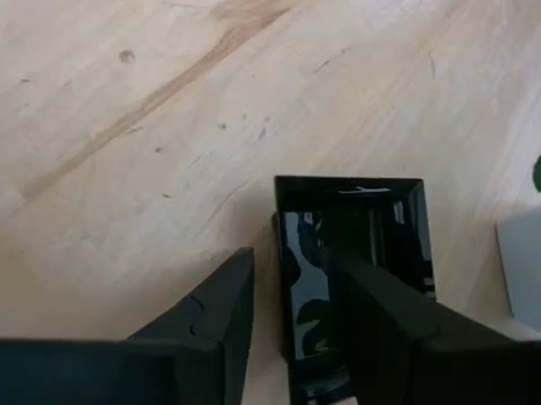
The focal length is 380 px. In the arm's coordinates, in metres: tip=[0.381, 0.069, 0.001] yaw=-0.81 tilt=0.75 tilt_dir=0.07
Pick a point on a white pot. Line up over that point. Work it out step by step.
White pot: pixel (528, 265)
Going straight down, the gripper lands at: (286, 261)
Gap right in the picture ≈ 0.129 m
Gap up in the picture ≈ 0.000 m
Picture right, in the arm's axes = (cos(yaw), sin(yaw)) = (cos(-0.81), sin(-0.81)) = (0.689, -0.724)
Picture up, in the arm's axes = (-sin(yaw), cos(yaw)) = (0.724, 0.689)
Move = gap right · picture right + gap up · picture up = 0.129 · (0.689, -0.724) + 0.000 · (0.724, 0.689) = (0.089, -0.093) m
New position = tip + move = (0.381, 0.069) + (0.089, -0.093) = (0.470, -0.024) m
Distance to move = √(0.089² + (-0.093)²) = 0.129 m
Lined up to begin with (within 0.02 m)? 0.129 ≥ 0.02, so no
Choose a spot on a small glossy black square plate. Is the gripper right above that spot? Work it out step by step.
Small glossy black square plate: pixel (371, 237)
Going straight down, the gripper lands at: (286, 261)
Gap right in the picture ≈ 0.028 m
Gap up in the picture ≈ 0.008 m
Picture right, in the arm's axes = (cos(yaw), sin(yaw)) = (cos(-0.81), sin(-0.81)) = (0.689, -0.724)
Picture up, in the arm's axes = (-sin(yaw), cos(yaw)) = (0.724, 0.689)
Move = gap right · picture right + gap up · picture up = 0.028 · (0.689, -0.724) + 0.008 · (0.724, 0.689) = (0.025, -0.015) m
New position = tip + move = (0.381, 0.069) + (0.025, -0.015) = (0.406, 0.054) m
Distance to move = √(0.025² + (-0.015)²) = 0.029 m
Lined up (within 0.02 m)? 0.029 ≥ 0.02, so no
